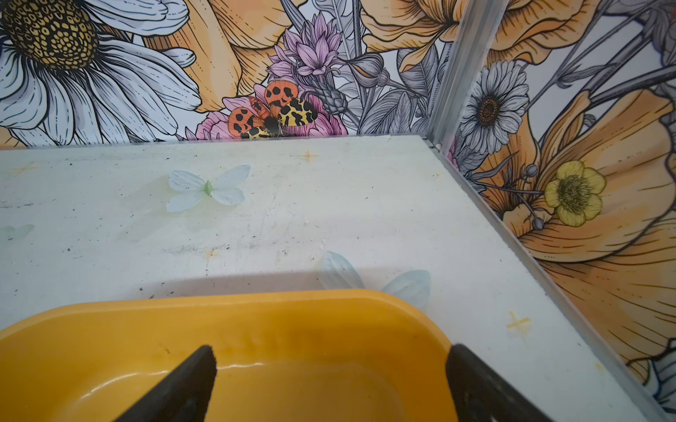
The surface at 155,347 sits 14.9 centimeters from the camera.
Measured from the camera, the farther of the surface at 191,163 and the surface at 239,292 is the surface at 191,163.
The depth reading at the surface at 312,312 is 13.9 centimeters.
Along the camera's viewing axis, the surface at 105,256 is 22.7 centimeters out.
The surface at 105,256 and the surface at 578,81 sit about 50.3 centimeters from each other.
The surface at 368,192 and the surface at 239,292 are 18.8 centimeters apart.
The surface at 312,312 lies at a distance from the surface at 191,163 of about 30.2 centimeters.
